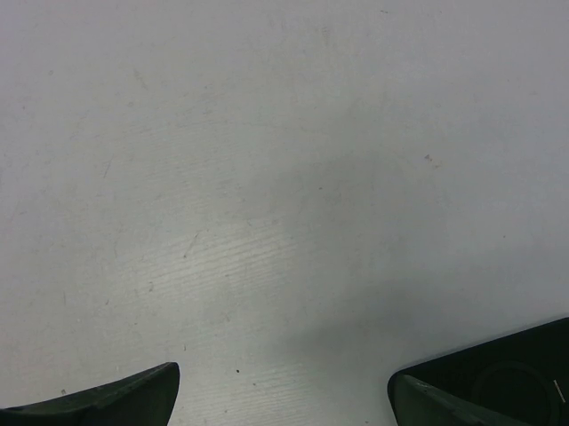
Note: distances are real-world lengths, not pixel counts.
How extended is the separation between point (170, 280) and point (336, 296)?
0.12 meters

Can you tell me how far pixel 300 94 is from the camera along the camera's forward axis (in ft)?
0.91

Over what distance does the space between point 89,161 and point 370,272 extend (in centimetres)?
23.0

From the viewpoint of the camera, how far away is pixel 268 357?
242 millimetres

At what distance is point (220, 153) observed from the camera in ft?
0.89

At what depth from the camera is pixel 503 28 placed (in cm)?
28.5

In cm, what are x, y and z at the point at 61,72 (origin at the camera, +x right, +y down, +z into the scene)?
(-18.1, -11.5, 28.4)

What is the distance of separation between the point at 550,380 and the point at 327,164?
20.6cm

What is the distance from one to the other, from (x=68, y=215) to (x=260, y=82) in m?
0.18

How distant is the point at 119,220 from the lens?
0.857ft

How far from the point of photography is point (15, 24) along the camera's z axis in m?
0.29

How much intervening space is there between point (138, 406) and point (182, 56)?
26.6cm

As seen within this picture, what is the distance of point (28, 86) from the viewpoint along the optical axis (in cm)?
28.2

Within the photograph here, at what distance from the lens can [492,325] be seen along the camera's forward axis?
9.57 inches

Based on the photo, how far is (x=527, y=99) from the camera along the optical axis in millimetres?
274

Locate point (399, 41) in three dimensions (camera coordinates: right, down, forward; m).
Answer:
(0.096, -0.140, 0.284)

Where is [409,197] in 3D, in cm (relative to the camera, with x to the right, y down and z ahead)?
(9.5, -1.1, 26.1)

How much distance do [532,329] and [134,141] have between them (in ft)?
1.05
